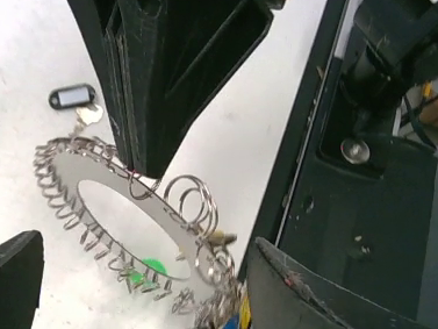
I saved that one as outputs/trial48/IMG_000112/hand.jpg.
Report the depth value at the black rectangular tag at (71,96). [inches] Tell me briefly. 17.9 inches, roughly.
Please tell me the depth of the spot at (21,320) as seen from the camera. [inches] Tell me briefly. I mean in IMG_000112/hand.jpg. Looks like 4.7 inches.
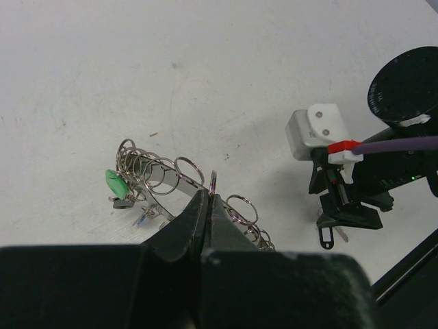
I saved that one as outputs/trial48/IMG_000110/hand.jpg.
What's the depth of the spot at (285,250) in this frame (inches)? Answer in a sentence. The spot at (285,250) sits about 14.8 inches away.
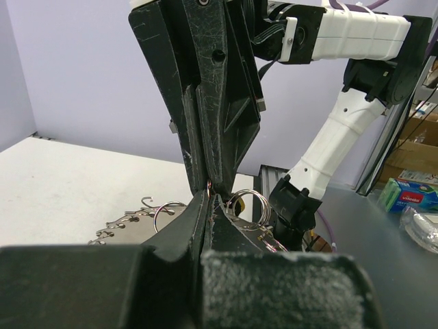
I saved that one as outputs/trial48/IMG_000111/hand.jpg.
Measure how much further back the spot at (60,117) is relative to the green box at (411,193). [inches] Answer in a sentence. It's 6.1 inches farther away.
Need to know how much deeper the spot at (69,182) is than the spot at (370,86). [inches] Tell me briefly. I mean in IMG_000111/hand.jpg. Estimated 10.0 inches.
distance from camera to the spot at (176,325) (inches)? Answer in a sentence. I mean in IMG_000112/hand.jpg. The spot at (176,325) sits about 14.7 inches away.
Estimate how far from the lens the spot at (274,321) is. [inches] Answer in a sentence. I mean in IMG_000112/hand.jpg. It's 4.4 inches away.
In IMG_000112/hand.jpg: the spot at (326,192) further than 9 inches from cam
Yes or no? yes
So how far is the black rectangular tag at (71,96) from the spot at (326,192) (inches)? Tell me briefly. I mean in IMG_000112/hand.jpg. Roughly 10.8 inches in a straight line.
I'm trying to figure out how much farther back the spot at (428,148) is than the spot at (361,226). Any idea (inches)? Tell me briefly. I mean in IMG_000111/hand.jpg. Something like 4.1 inches.
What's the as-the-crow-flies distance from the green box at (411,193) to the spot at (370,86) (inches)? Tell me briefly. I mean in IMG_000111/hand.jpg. Best guess: 16.8 inches.
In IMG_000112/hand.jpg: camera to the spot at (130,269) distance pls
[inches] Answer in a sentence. I'd say 15.3 inches.
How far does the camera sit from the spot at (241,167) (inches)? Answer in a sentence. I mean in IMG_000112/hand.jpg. The depth is 18.2 inches.
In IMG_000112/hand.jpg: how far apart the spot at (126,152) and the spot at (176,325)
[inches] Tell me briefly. Best guess: 9.4 inches.
